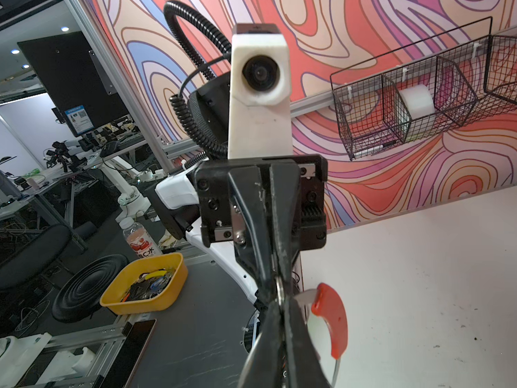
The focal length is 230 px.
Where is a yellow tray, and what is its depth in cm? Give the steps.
Location: (165, 261)
Opposite edges: (103, 292), (186, 278)
Span in pixels = √((186 − 103)² + (292 − 278)²) = 84 px
True span ≈ 25.7 cm
Depth = focal length × true span ÷ span in pixels = 230 × 25.7 ÷ 84 = 70.4 cm
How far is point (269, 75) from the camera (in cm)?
13.5
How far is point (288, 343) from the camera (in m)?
0.070
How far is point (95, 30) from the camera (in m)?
0.529
